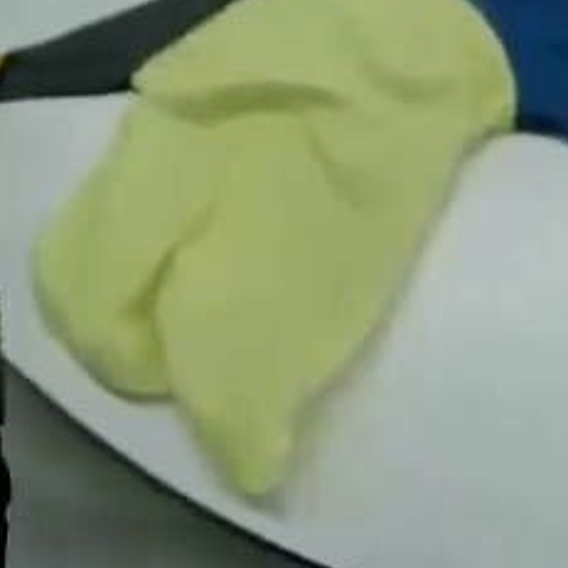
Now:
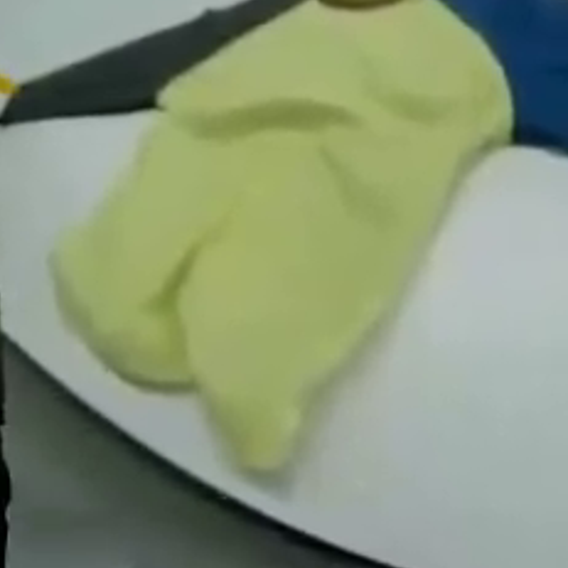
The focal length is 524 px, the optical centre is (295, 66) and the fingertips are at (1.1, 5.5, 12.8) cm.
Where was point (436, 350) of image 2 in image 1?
[433, 353]
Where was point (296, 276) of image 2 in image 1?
[282, 278]
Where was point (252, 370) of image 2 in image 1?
[237, 380]
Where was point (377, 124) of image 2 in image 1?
[368, 106]
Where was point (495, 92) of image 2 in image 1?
[496, 73]
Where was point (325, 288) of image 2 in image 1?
[315, 292]
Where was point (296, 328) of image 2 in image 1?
[283, 337]
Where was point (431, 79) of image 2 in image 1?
[425, 57]
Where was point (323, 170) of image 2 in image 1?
[310, 158]
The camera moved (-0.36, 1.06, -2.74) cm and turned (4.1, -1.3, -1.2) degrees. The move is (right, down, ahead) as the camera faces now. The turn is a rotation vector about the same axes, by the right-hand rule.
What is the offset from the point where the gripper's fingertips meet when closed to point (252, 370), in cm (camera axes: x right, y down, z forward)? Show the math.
Same point in image 1: (237, 380)
Lens distortion: too large to triangulate
Depth by eye ≈ 23.0 cm
Right of the camera ≈ -2.2 cm
Down from the camera ≈ 15.2 cm
From the fingertips = (right, down, depth) - fingertips = (-2.2, 15.2, 23.0) - (1.1, 5.5, 12.8) = (-3.3, 9.7, 10.2) cm
If I closed now, would that point be between the fingertips? no
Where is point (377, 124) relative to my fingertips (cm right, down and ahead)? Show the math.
Same point in image 1: (368, 106)
Lens distortion: small
Without the rotation = (368, 106) rotated by (-4.1, 1.3, 1.2) degrees = (380, 146)
Disparity in y = 146 - 124 = 22 px
Pixels from centre = 146 - 66 = 80 px
Depth = (focal length · move down - pixels from centre · move ahead) / disparity = (524 · 1.06 - 80 · (-2.74)) / 22 = (555.44 - (-219.2)) / 22 = 774.64 / 22 = 35.2 cm
Right of the camera = (x - centre x) · depth / focal length = (377 - 295) · 35.2 / 524 = 5.5 cm
Down from the camera = (y - centre y) · depth / focal length = (124 - 66) · 35.2 / 524 = 3.9 cm
From the fingertips = (right, down, depth) - fingertips = (5.5, 3.9, 35.2) - (1.1, 5.5, 12.8) = (4.4, -1.6, 22.4) cm
If I closed now, would that point be between the fingertips? no
